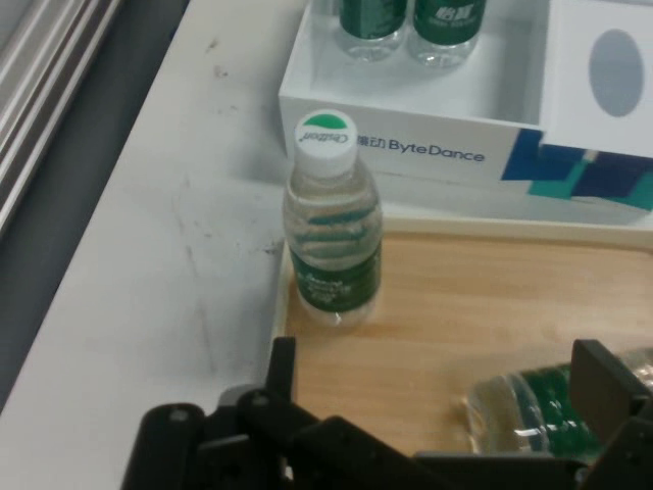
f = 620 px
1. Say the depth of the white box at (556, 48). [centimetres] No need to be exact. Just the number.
47
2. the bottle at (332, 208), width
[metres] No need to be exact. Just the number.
0.06
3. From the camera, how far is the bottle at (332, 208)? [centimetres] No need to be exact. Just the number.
32
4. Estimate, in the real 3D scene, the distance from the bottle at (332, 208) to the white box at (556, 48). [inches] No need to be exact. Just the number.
10
